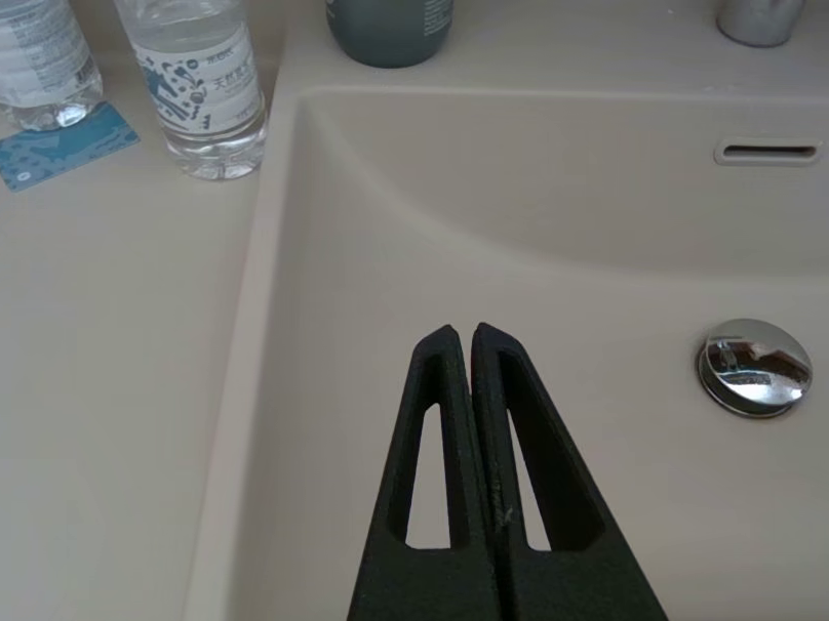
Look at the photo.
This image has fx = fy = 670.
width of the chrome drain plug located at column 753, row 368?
7.0 centimetres

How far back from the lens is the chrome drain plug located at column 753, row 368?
43.0 centimetres

